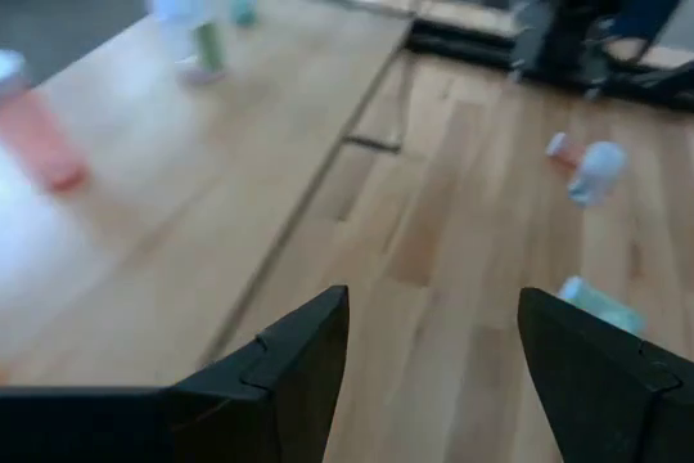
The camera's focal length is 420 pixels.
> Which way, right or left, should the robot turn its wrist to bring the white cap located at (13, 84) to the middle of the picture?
left
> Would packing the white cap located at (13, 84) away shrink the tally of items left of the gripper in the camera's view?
yes
